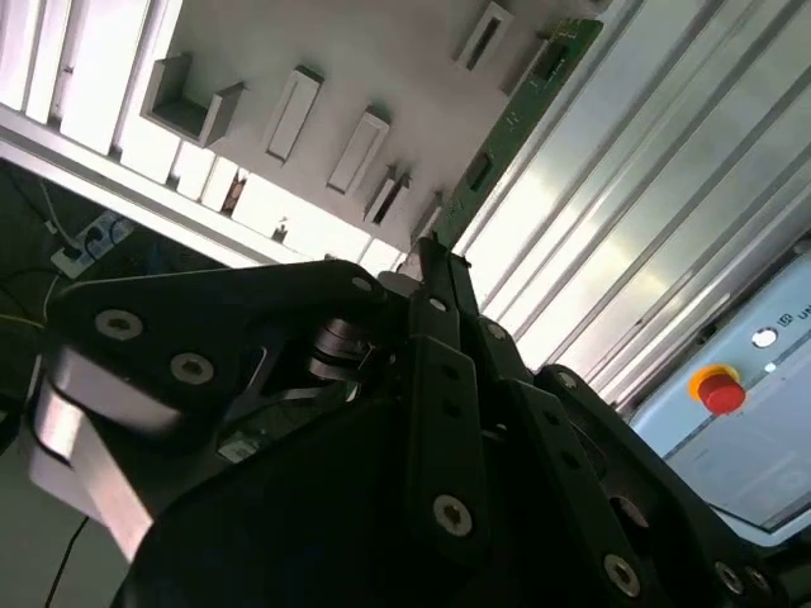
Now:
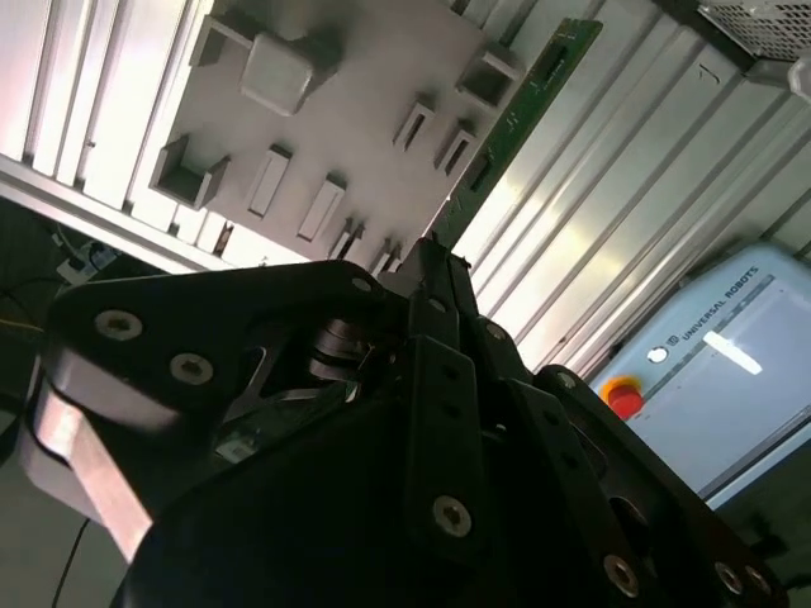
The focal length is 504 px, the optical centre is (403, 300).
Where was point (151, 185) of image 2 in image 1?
[143, 112]
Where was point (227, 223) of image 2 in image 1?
[239, 174]
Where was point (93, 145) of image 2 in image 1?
[70, 70]
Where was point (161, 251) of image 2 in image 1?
[158, 209]
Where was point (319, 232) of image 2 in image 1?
[356, 181]
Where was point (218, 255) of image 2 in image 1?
[227, 214]
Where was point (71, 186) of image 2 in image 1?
[45, 124]
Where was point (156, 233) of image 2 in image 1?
[151, 186]
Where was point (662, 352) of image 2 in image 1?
[769, 335]
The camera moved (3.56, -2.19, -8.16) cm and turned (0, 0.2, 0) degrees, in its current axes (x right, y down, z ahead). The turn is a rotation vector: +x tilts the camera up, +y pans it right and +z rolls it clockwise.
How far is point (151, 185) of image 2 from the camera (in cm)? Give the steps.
Same point in image 1: (143, 112)
Lens distortion: small
Without the rotation = (143, 112) rotated by (0, -0.2, 0) degrees = (141, 112)
Disparity in y = 112 - 185 = -73 px
Pixels from centre = 112 - 300 = -188 px
Depth = (focal length × move down - pixels from centre × move ahead) / disparity = (504 × (-2.19) - (-188) × (-8.16)) / (-73) = (-1103.76 - 1534.08) / (-73) = -2637.84 / (-73) = 36.1 cm
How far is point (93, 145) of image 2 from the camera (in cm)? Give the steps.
Same point in image 1: (70, 70)
Lens distortion: small
Without the rotation = (70, 70) rotated by (0, -0.2, 0) degrees = (67, 69)
Disparity in y = 69 - 145 = -76 px
Pixels from centre = 69 - 300 = -231 px
Depth = (focal length × move down - pixels from centre × move ahead) / disparity = (504 × (-2.19) - (-231) × (-8.16)) / (-76) = (-1103.76 - 1884.96) / (-76) = -2988.72 / (-76) = 39.3 cm
